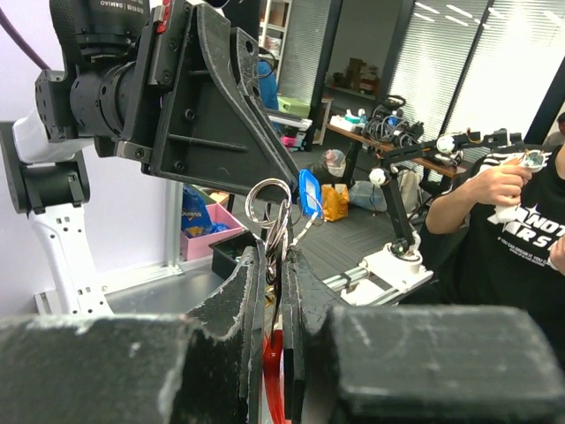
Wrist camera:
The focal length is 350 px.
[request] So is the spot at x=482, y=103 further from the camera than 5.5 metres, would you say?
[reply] No
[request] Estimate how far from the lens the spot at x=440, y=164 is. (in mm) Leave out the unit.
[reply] 2440
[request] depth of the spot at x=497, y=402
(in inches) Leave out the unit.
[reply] 1.2
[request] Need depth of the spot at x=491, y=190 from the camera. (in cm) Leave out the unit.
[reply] 74.2
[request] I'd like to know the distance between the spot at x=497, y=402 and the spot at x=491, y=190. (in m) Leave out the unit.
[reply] 0.835
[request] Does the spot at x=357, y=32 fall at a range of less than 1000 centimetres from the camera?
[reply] Yes
